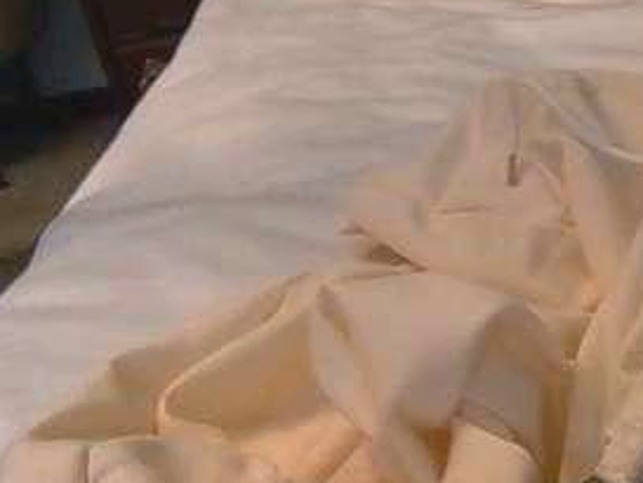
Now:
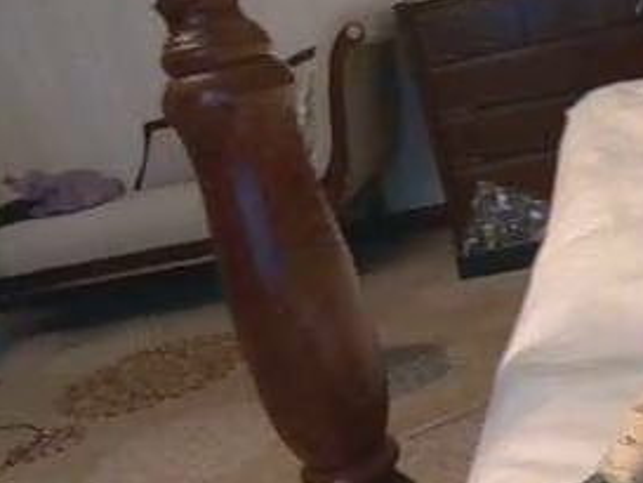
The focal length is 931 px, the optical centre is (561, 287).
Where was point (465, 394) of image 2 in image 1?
hidden
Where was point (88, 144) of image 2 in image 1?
out of view
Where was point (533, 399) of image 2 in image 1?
[56, 247]
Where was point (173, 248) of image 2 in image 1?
out of view
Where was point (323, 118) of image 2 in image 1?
out of view
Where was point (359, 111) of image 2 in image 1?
out of view
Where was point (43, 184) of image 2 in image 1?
out of view
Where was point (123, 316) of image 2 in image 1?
out of view
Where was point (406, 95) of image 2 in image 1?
out of view
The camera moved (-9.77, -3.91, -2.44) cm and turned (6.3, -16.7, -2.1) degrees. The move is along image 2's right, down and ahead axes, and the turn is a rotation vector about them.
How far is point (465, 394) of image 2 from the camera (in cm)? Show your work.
Same point in image 1: hidden, so can't triangulate
Depth ≈ 214.8 cm
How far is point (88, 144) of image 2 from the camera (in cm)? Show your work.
Same point in image 1: out of view, so can't triangulate
Depth ≈ 375.6 cm
